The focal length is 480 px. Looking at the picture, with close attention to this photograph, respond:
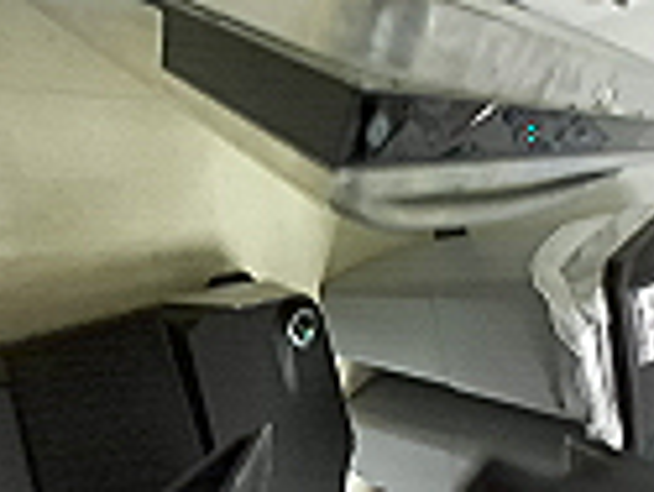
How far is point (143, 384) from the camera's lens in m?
0.605

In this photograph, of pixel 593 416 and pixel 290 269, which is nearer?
pixel 593 416

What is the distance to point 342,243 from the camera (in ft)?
3.951

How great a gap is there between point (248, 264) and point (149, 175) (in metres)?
0.266

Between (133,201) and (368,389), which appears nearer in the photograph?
(133,201)

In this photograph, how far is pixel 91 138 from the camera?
0.818 meters

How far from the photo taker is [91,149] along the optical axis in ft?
2.681

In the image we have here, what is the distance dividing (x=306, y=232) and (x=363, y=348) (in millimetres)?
298

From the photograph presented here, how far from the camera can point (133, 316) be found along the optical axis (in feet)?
2.084

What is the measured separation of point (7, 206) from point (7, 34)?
0.871ft

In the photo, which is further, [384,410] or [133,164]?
[384,410]

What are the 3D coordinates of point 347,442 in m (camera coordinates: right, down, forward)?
(0.034, 0.314, 0.757)

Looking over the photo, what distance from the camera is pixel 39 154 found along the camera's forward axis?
30.21 inches

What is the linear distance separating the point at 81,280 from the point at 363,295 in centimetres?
53.6

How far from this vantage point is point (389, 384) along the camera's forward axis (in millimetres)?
1170

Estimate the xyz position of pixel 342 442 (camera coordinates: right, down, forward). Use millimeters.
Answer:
(25, 308, 745)

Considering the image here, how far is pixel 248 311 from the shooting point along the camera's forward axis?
0.676 m

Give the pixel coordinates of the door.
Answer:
[515,128]
